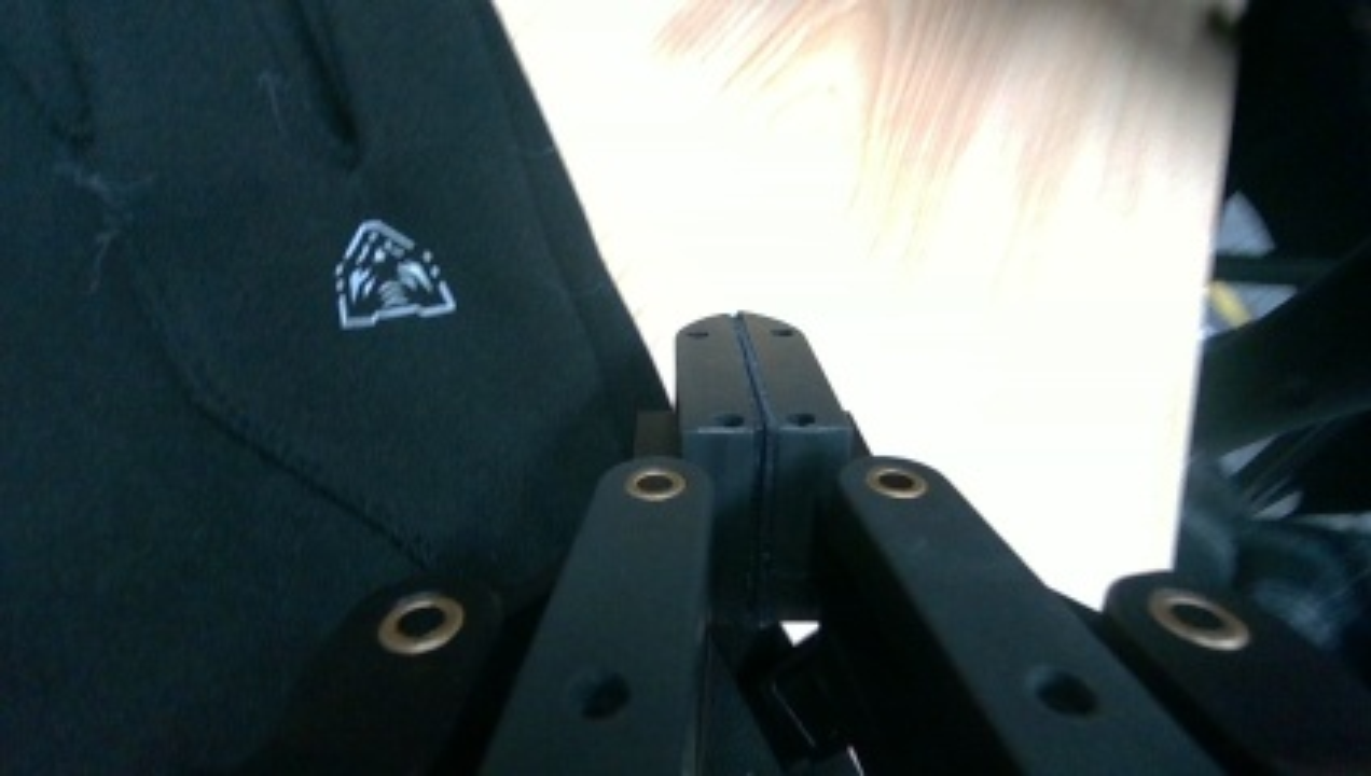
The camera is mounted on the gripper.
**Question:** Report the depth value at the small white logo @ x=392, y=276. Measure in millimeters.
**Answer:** 102

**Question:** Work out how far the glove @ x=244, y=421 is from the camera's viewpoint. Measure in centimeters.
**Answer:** 9.0

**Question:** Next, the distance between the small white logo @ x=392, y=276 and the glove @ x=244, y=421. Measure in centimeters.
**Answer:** 2.8

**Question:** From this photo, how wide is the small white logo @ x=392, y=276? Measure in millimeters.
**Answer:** 14

